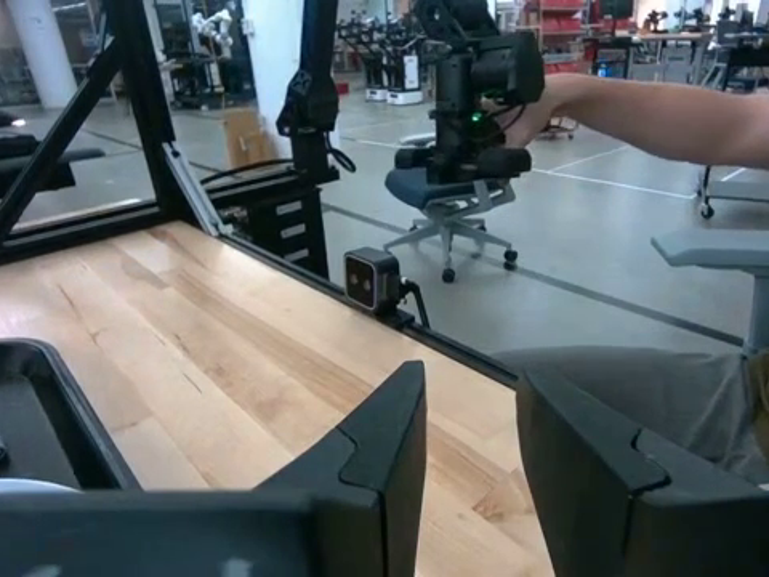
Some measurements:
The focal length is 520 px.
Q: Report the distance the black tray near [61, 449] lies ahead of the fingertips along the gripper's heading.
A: 167 mm
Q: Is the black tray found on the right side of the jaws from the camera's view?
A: no
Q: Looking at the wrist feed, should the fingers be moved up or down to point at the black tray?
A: down
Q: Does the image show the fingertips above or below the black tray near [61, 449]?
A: above
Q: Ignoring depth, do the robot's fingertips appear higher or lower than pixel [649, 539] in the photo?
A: higher
